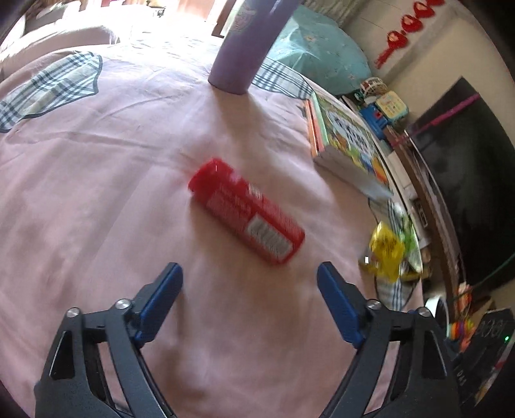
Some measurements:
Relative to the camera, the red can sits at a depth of thirteen centimetres.
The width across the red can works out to three centimetres.
